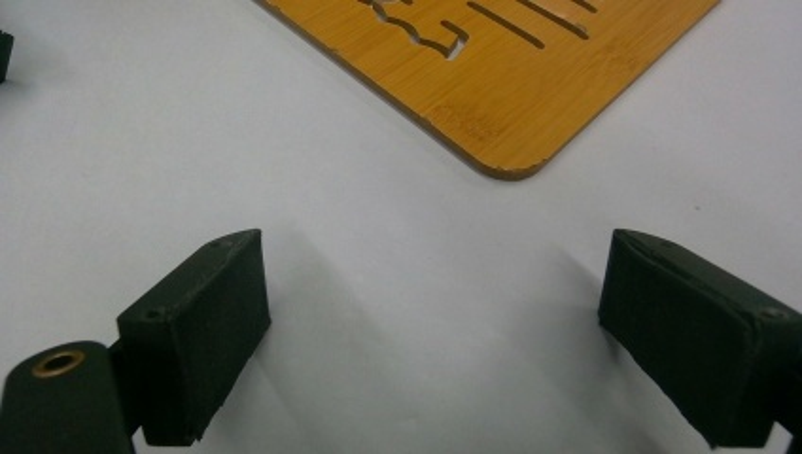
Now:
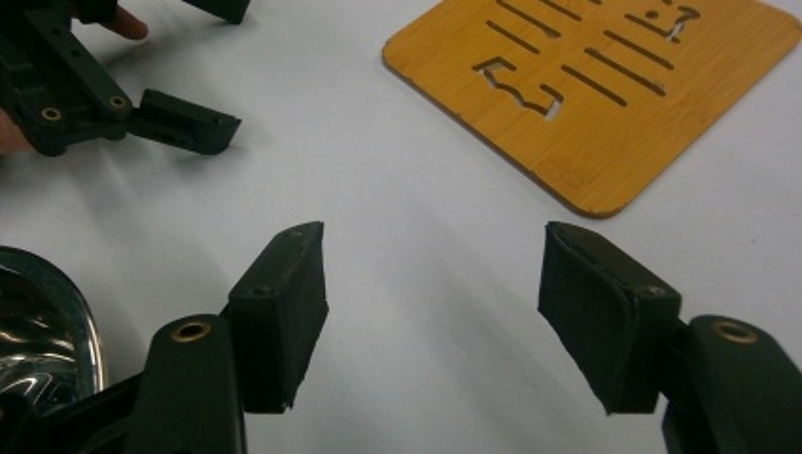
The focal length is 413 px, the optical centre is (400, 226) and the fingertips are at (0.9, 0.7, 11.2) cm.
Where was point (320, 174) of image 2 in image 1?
[136, 121]
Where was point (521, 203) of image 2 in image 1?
[409, 158]
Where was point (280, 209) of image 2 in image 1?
[68, 165]
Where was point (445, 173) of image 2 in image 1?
[310, 120]
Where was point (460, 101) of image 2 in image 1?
[338, 35]
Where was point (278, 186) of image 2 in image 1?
[71, 135]
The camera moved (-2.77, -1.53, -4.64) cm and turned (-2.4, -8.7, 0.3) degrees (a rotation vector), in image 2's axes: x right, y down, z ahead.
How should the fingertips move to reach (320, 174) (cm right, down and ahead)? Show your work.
Same point in image 1: (136, 121)
Lens distortion: small
Without the rotation = (136, 121) rotated by (2.4, 8.7, -0.3) degrees = (214, 113)
Disparity in x = 214 - 320 = -106 px
Pixels from centre = 214 - 400 = -186 px
Depth = (focal length * move right - pixels from centre * move ahead) / disparity = (413 * (-2.77) - (-186) * (-4.64)) / (-106) = (-1144.01 - 863.04) / (-106) = -2007.05 / (-106) = 18.9 cm
Right of the camera = (x - centre x) * depth / focal length = (320 - 400) * 18.9 / 413 = -3.7 cm
Down from the camera = (y - centre y) * depth / focal length = (174 - 226) * 18.9 / 413 = -2.4 cm
From the fingertips = (right, down, depth) - fingertips = (-3.7, -2.4, 18.9) - (0.9, 0.7, 11.2) = (-4.6, -3.1, 7.7) cm
Would closing now pinch that exact spot? no
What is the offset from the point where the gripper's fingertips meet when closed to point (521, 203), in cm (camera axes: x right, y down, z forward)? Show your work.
Same point in image 1: (409, 158)
Lens distortion: small
Without the rotation = (409, 158) rotated by (2.4, 8.7, -0.3) degrees = (472, 139)
Disparity in y = 139 - 203 = -64 px
Pixels from centre = 139 - 226 = -87 px
Depth = (focal length * move down - pixels from centre * move ahead) / disparity = (413 * (-1.53) - (-87) * (-4.64)) / (-64) = (-631.89 - 403.68) / (-64) = -1035.57 / (-64) = 16.2 cm
Right of the camera = (x - centre x) * depth / focal length = (521 - 400) * 16.2 / 413 = 4.7 cm
Down from the camera = (y - centre y) * depth / focal length = (203 - 226) * 16.2 / 413 = -0.9 cm
From the fingertips = (right, down, depth) - fingertips = (4.7, -0.9, 16.2) - (0.9, 0.7, 11.2) = (3.8, -1.6, 5.0) cm
Would closing now pinch that exact spot? no
